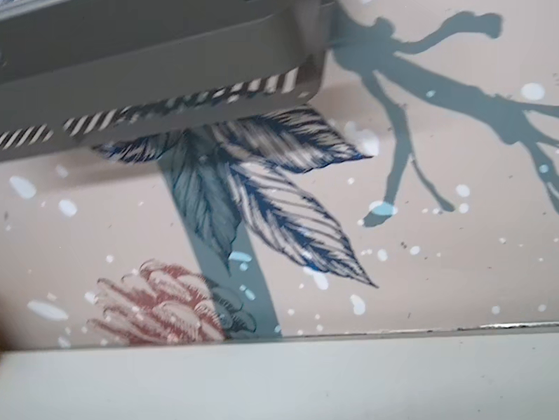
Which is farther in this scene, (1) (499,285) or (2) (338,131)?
(1) (499,285)

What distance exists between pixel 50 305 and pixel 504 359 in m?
0.64

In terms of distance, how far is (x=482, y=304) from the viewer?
54.5 cm

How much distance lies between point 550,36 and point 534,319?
0.31 m

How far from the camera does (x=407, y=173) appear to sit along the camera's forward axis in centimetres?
49.2

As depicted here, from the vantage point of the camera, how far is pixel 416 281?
55.5cm

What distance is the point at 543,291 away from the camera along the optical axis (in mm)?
514

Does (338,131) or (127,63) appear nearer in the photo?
(127,63)

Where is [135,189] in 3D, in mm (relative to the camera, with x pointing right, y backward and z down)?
(-174, -595, -24)

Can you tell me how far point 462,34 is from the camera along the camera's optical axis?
410 millimetres

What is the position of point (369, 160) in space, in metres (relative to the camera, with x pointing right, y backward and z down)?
(0.098, -0.497, -0.049)

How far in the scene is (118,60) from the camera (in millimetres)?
313

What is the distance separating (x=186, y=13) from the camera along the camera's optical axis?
0.41 meters

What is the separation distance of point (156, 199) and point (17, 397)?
1.107 ft

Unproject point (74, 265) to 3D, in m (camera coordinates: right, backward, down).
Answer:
(-0.283, -0.685, 0.072)

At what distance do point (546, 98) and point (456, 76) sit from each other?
8.4 centimetres

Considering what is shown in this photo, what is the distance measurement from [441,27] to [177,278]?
1.443 feet

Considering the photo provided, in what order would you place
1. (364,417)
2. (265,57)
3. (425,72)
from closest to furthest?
(265,57)
(425,72)
(364,417)

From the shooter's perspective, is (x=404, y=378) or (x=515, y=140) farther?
(x=404, y=378)

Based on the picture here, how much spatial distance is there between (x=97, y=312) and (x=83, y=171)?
8.86 inches

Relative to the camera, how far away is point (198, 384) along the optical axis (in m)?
0.59

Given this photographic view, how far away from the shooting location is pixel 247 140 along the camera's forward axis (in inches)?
20.62

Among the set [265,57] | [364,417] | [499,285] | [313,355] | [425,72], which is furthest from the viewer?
[313,355]
